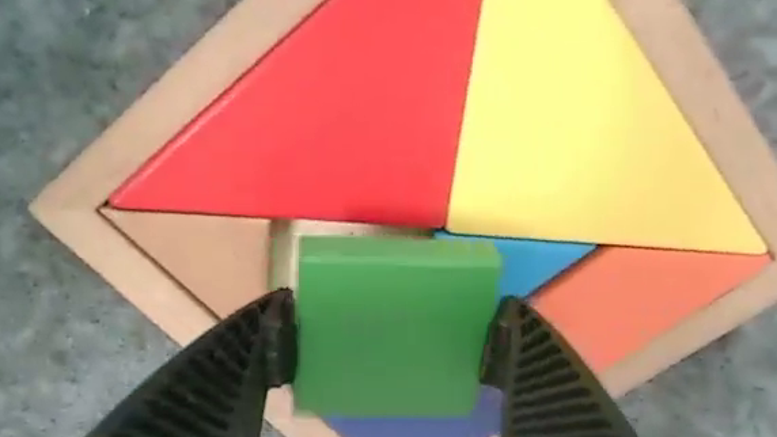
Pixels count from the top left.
Q1. Where, right or left, would the square wooden tray located at [179, 80] be in a left-right mirrored copy of the picture?
A1. Right

Q2. Which direction, right or left from the camera's perspective, does the green square located at [389, 323] travel if someone pushes it directly away from the large yellow triangle located at [573, 118]?
A2. Left

Q3. After swapping the large yellow triangle located at [573, 118] with the large red triangle located at [328, 91], is the large red triangle located at [328, 91] on the left or right side of the large yellow triangle located at [573, 118], as seen by the camera?
A3. Right

